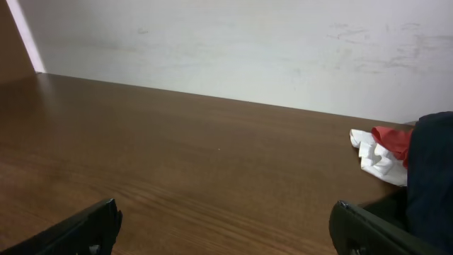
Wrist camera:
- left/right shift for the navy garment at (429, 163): Right 28.3 cm.
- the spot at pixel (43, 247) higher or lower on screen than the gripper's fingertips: Lower.
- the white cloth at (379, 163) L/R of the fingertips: Right.
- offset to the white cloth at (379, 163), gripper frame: Right 25.8 cm; down 14.2 cm; forward 25.2 cm.
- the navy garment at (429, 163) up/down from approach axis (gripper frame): Down 10.6 cm.
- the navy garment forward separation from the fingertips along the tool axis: 19.5 cm.
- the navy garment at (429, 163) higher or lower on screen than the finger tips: Higher.
